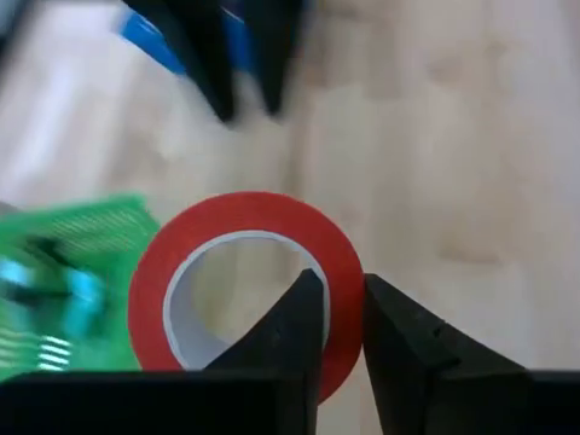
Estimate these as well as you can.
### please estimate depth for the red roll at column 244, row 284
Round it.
26 cm

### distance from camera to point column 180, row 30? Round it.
18 cm

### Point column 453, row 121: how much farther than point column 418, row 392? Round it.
19 cm

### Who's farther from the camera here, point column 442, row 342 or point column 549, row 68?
point column 549, row 68

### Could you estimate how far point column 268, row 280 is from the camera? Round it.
25 cm

